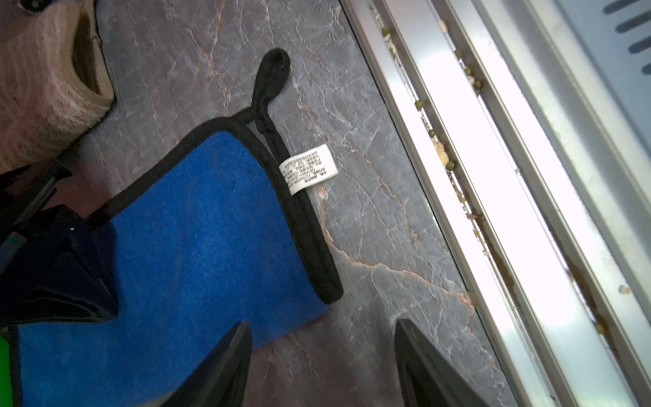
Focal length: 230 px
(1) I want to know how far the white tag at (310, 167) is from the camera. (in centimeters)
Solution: Roughly 14.6 cm.
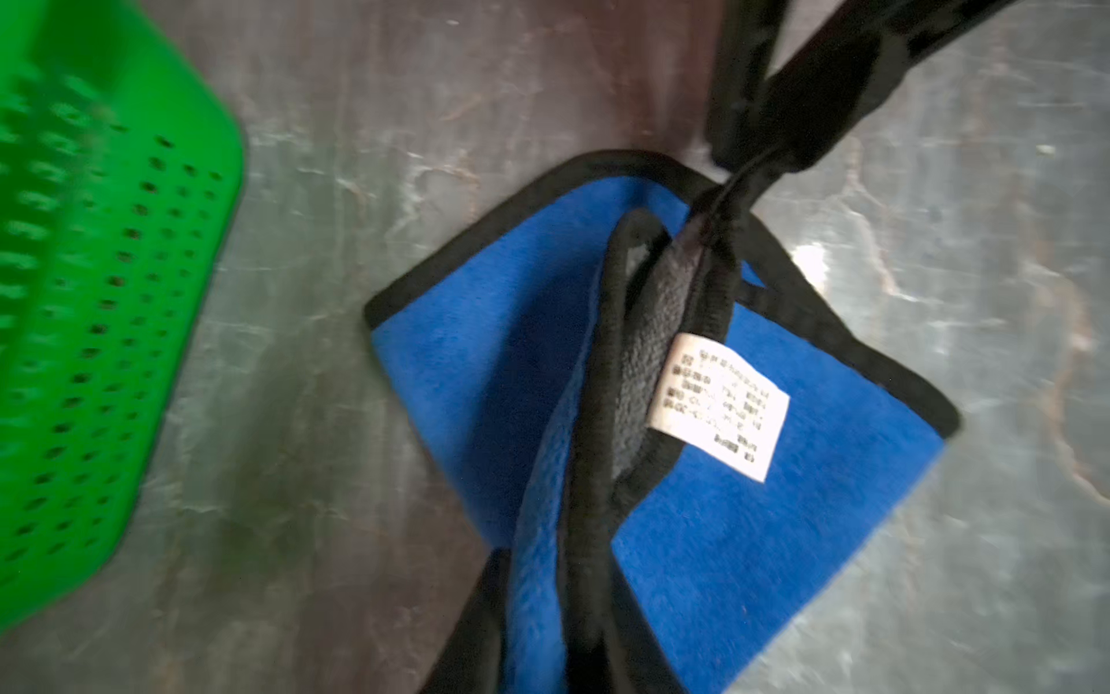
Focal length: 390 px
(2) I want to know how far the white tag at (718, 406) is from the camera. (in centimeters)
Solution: Roughly 10.7 cm.
